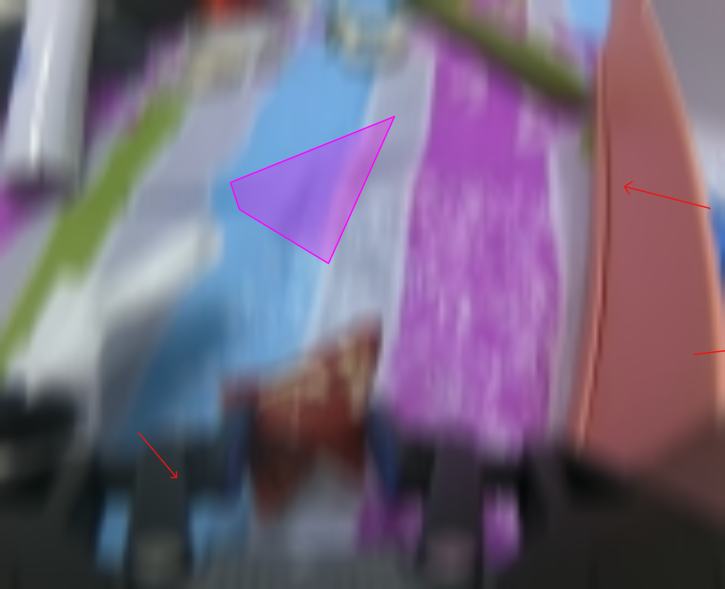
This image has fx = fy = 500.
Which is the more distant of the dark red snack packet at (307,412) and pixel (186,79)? pixel (186,79)
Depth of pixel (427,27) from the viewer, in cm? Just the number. 36.3
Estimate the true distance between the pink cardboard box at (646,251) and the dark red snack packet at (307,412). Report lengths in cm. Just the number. 11.8
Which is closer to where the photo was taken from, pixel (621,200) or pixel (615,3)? pixel (621,200)
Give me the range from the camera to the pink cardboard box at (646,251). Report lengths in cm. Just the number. 14.4
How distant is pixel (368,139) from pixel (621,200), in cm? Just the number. 15.7
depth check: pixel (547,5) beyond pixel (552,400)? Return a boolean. true
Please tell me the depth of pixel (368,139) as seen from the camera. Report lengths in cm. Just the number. 29.2
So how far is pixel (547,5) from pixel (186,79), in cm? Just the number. 32.4
